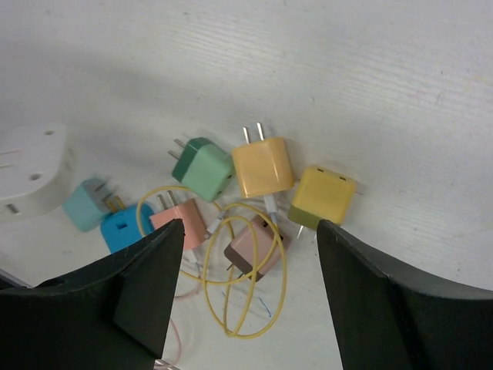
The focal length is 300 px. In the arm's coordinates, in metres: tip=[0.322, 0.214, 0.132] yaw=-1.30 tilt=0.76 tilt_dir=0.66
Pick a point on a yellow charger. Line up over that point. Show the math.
Yellow charger: at (324, 192)
Where the gripper would land: (292, 192)
Offset right in the picture ≈ 0.025 m
Offset up in the picture ≈ 0.003 m
Picture right, in the arm's axes = (cos(yaw), sin(yaw)) = (cos(-1.30), sin(-1.30)) = (0.267, -0.964)
Picture up, in the arm's axes = (-sin(yaw), cos(yaw)) = (0.964, 0.267)
Move = offset right · picture right + offset up · picture up = 0.025 · (0.267, -0.964) + 0.003 · (0.964, 0.267) = (0.010, -0.023) m
New position = tip + move = (0.322, 0.214) + (0.010, -0.023) = (0.332, 0.191) m
Distance to move = √(0.010² + (-0.023)²) = 0.025 m
Lined up to begin with (within 0.02 m)? 0.025 ≥ 0.02, so no
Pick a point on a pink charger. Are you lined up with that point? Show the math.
Pink charger: at (186, 211)
Where the gripper would land: (292, 192)
Offset right in the picture ≈ -0.099 m
Offset up in the picture ≈ -0.024 m
Picture right, in the arm's axes = (cos(yaw), sin(yaw)) = (cos(-1.30), sin(-1.30)) = (0.267, -0.964)
Picture up, in the arm's axes = (-sin(yaw), cos(yaw)) = (0.964, 0.267)
Move = offset right · picture right + offset up · picture up = -0.099 · (0.267, -0.964) + (-0.024) · (0.964, 0.267) = (-0.050, 0.089) m
New position = tip + move = (0.322, 0.214) + (-0.050, 0.089) = (0.272, 0.303) m
Distance to move = √((-0.050)² + 0.089²) = 0.102 m
Lined up (within 0.02 m)? 0.102 ≥ 0.02, so no
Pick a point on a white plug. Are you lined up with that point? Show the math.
White plug: at (36, 153)
Where the gripper would land: (292, 192)
Offset right in the picture ≈ -0.118 m
Offset up in the picture ≈ 0.035 m
Picture right, in the arm's axes = (cos(yaw), sin(yaw)) = (cos(-1.30), sin(-1.30)) = (0.267, -0.964)
Picture up, in the arm's axes = (-sin(yaw), cos(yaw)) = (0.964, 0.267)
Move = offset right · picture right + offset up · picture up = -0.118 · (0.267, -0.964) + 0.035 · (0.964, 0.267) = (0.002, 0.123) m
New position = tip + move = (0.322, 0.214) + (0.002, 0.123) = (0.324, 0.337) m
Distance to move = √(0.002² + 0.123²) = 0.123 m
Lined up (within 0.02 m)? 0.123 ≥ 0.02, so no
